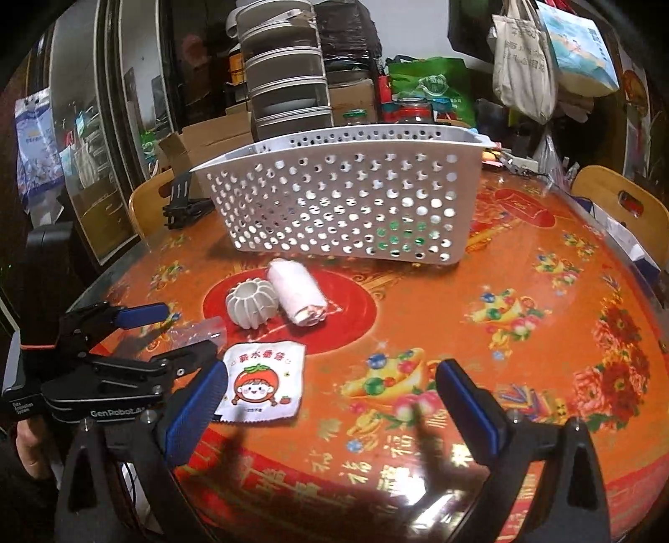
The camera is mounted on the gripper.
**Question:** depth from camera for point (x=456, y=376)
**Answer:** 9.4 cm from the camera.

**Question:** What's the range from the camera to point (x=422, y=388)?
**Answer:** It's 16.3 cm away.

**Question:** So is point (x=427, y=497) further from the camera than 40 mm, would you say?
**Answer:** yes

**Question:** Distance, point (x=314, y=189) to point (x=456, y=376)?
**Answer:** approx 19.3 cm

